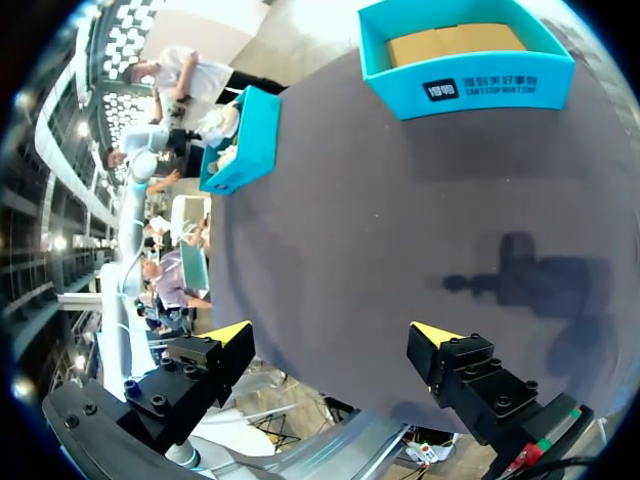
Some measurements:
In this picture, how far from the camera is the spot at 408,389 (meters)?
Estimated at 0.331 meters.
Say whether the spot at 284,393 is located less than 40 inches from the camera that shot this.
Nope
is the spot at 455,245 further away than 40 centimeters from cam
Nope
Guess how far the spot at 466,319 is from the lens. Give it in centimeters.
Roughly 27.9 centimeters from the viewpoint.
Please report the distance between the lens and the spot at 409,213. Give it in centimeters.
36.3 centimeters or so.
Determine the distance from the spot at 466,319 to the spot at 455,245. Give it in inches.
Best guess: 5.1 inches.
